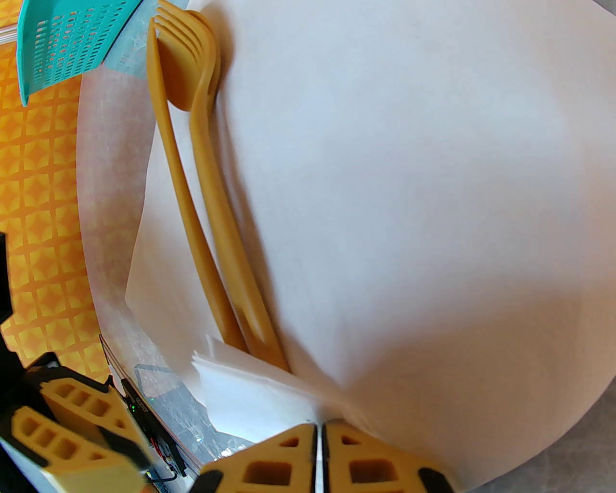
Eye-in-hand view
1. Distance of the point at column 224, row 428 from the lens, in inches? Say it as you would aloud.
four inches
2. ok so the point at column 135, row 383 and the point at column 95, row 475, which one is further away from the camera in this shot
the point at column 135, row 383
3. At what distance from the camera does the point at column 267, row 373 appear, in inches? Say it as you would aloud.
four inches
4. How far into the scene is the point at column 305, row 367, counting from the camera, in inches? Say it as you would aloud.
four inches
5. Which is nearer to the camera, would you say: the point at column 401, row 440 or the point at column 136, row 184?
the point at column 401, row 440
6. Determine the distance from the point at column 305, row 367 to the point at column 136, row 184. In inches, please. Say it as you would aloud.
six inches
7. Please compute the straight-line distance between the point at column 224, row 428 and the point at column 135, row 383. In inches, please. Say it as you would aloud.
twelve inches
